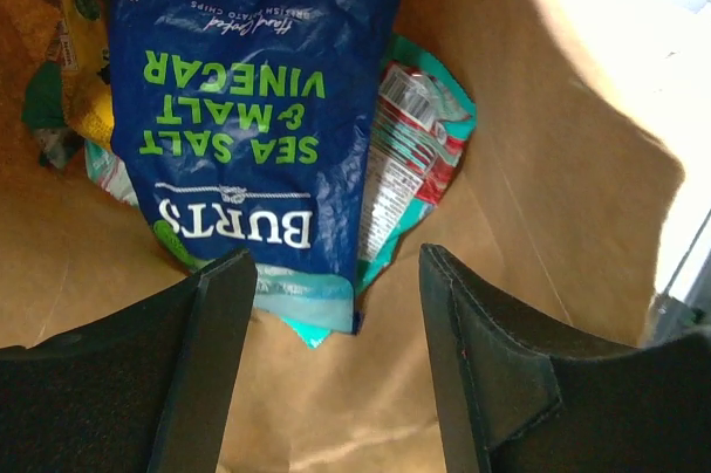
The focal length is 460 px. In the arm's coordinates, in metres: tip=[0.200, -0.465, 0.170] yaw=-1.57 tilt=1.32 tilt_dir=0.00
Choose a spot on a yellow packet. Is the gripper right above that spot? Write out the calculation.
Yellow packet: at (87, 91)
Where the gripper would land: (340, 312)
Gap right in the picture ~ -0.142 m
Gap up in the picture ~ 0.116 m
Picture right, in the arm's axes = (cos(yaw), sin(yaw)) = (cos(-1.57), sin(-1.57)) = (0.001, -1.000)
Picture up, in the arm's axes = (-sin(yaw), cos(yaw)) = (1.000, 0.001)
Move = gap right * picture right + gap up * picture up = -0.142 * (0.001, -1.000) + 0.116 * (1.000, 0.001) = (0.116, 0.142) m
Goal = tip + move = (0.200, -0.465) + (0.116, 0.142) = (0.316, -0.323) m
Distance to move = sqrt(0.116**2 + 0.142**2) = 0.183 m
Lined up (within 0.02 m)? 0.183 >= 0.02, so no
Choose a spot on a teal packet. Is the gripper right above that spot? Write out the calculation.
Teal packet: at (425, 115)
Where the gripper would land: (340, 312)
Gap right in the picture ~ 0.043 m
Gap up in the picture ~ 0.090 m
Picture right, in the arm's axes = (cos(yaw), sin(yaw)) = (cos(-1.57), sin(-1.57)) = (0.001, -1.000)
Picture up, in the arm's axes = (-sin(yaw), cos(yaw)) = (1.000, 0.001)
Move = gap right * picture right + gap up * picture up = 0.043 * (0.001, -1.000) + 0.090 * (1.000, 0.001) = (0.090, -0.043) m
Goal = tip + move = (0.200, -0.465) + (0.090, -0.043) = (0.290, -0.508) m
Distance to move = sqrt(0.090**2 + (-0.043)**2) = 0.100 m
Lined up (within 0.02 m)? 0.100 >= 0.02, so no
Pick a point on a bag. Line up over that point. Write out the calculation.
Bag: at (248, 50)
Where the gripper would land: (340, 312)
Gap right in the picture ~ -0.039 m
Gap up in the picture ~ 0.094 m
Picture right, in the arm's axes = (cos(yaw), sin(yaw)) = (cos(-1.57), sin(-1.57)) = (0.001, -1.000)
Picture up, in the arm's axes = (-sin(yaw), cos(yaw)) = (1.000, 0.001)
Move = gap right * picture right + gap up * picture up = -0.039 * (0.001, -1.000) + 0.094 * (1.000, 0.001) = (0.094, 0.039) m
Goal = tip + move = (0.200, -0.465) + (0.094, 0.039) = (0.294, -0.426) m
Distance to move = sqrt(0.094**2 + 0.039**2) = 0.102 m
Lined up before moving (within 0.02 m)? 0.102 >= 0.02, so no
